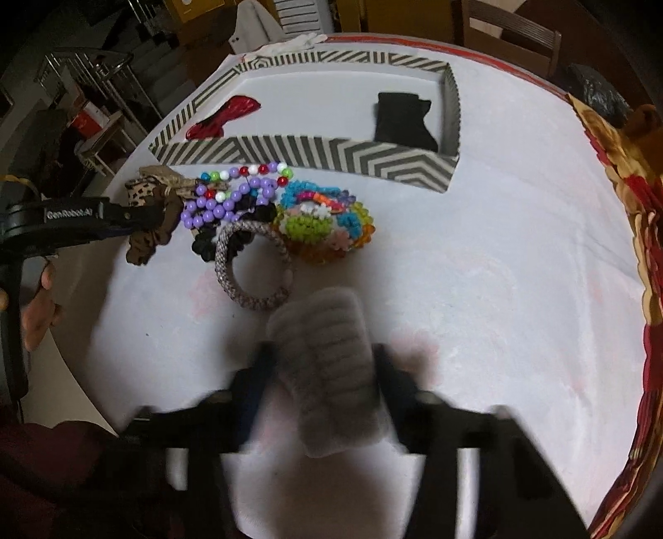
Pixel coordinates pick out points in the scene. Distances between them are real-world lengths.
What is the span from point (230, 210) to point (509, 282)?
0.212 m

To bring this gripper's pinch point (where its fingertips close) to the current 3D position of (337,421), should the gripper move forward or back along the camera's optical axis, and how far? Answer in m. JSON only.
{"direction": "back", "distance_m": 0.032}

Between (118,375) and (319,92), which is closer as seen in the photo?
(118,375)

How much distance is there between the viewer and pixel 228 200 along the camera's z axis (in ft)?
0.588

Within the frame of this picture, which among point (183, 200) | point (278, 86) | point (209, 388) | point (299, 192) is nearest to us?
point (209, 388)

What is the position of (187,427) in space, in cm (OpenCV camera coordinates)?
(-4.3, 4.6, 6.4)

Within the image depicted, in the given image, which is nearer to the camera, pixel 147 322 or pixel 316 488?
pixel 316 488

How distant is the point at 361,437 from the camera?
9.4 centimetres

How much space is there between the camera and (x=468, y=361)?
0.128 m

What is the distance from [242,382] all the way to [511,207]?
222mm

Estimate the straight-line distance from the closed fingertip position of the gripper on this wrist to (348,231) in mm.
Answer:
77

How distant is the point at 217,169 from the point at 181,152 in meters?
0.054

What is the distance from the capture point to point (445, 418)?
6.5cm

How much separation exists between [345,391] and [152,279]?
0.190 meters

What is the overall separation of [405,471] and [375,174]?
0.676 feet

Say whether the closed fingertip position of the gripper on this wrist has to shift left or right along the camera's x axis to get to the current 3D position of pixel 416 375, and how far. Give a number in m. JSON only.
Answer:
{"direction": "right", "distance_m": 0.054}

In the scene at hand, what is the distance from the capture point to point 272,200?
192 millimetres

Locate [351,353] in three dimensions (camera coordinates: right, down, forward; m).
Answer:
(0.013, 0.030, 0.105)

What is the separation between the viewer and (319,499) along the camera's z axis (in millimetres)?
113

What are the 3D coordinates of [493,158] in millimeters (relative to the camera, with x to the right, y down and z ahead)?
(165, -119, 179)

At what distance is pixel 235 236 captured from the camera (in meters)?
0.169

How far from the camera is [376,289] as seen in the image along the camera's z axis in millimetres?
155

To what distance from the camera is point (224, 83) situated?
28.7 centimetres

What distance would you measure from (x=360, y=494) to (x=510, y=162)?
29.8 centimetres

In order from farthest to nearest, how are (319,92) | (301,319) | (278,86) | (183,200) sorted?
(278,86) → (319,92) → (183,200) → (301,319)

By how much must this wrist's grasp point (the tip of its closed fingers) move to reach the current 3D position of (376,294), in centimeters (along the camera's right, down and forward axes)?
(3.3, -2.9, 2.4)
